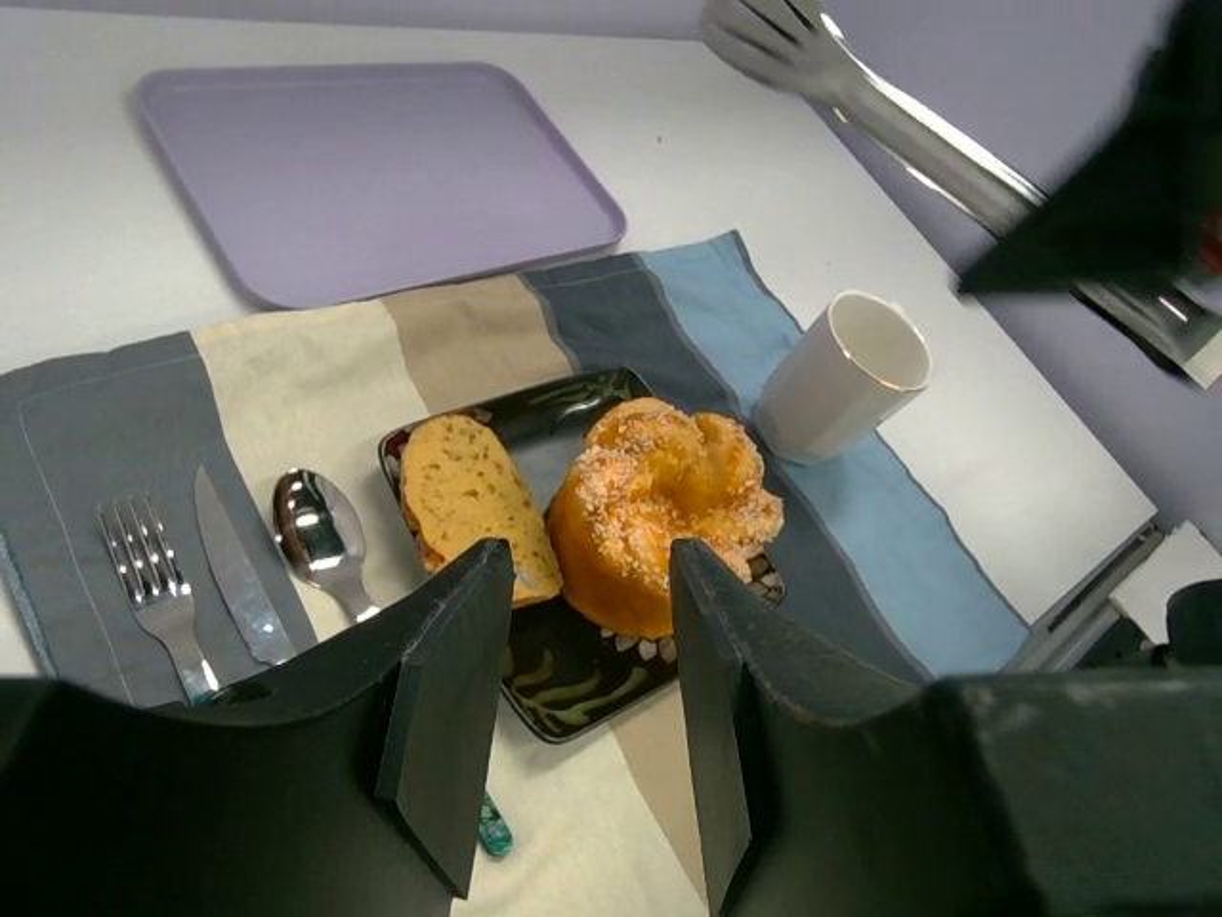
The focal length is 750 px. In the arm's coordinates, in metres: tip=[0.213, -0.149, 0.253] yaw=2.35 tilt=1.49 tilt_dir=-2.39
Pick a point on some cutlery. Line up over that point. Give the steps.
Cutlery: at (159, 597)
Spot straight below the gripper: (405, 787)
Offset right in the picture ≈ -0.122 m
Offset up in the picture ≈ 0.073 m
Picture right, in the arm's axes = (cos(yaw), sin(yaw)) = (cos(2.35), sin(2.35)) = (-0.703, 0.711)
Picture up, in the arm's axes = (-sin(yaw), cos(yaw)) = (-0.711, -0.703)
Move = offset right * picture right + offset up * picture up = -0.122 * (-0.703, 0.711) + 0.073 * (-0.711, -0.703) = (0.034, -0.138) m
New position = tip + move = (0.213, -0.149) + (0.034, -0.138) = (0.247, -0.287) m
Distance to move = sqrt(0.034^2 + (-0.138)^2) = 0.142 m
Already lined up (within 0.02 m)? 0.142 >= 0.02, so no
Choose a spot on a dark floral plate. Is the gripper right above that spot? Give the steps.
Dark floral plate: at (569, 673)
Spot straight below the gripper: (405, 787)
Offset right in the picture ≈ 0.075 m
Offset up in the picture ≈ 0.061 m
Picture right, in the arm's axes = (cos(yaw), sin(yaw)) = (cos(2.35), sin(2.35)) = (-0.703, 0.711)
Picture up, in the arm's axes = (-sin(yaw), cos(yaw)) = (-0.711, -0.703)
Move = offset right * picture right + offset up * picture up = 0.075 * (-0.703, 0.711) + 0.061 * (-0.711, -0.703) = (-0.096, 0.010) m
New position = tip + move = (0.213, -0.149) + (-0.096, 0.010) = (0.117, -0.139) m
Distance to move = sqrt((-0.096)^2 + 0.010^2) = 0.097 m
Lined up (within 0.02 m)? 0.097 >= 0.02, so no
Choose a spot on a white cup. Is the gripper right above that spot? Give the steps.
White cup: at (812, 411)
Spot straight below the gripper: (405, 787)
Offset right in the picture ≈ 0.223 m
Offset up in the picture ≈ 0.241 m
Picture right, in the arm's axes = (cos(yaw), sin(yaw)) = (cos(2.35), sin(2.35)) = (-0.703, 0.711)
Picture up, in the arm's axes = (-sin(yaw), cos(yaw)) = (-0.711, -0.703)
Move = offset right * picture right + offset up * picture up = 0.223 * (-0.703, 0.711) + 0.241 * (-0.711, -0.703) = (-0.328, -0.011) m
New position = tip + move = (0.213, -0.149) + (-0.328, -0.011) = (-0.115, -0.160) m
Distance to move = sqrt((-0.328)^2 + (-0.011)^2) = 0.328 m
Lined up (within 0.02 m)? 0.328 >= 0.02, so no
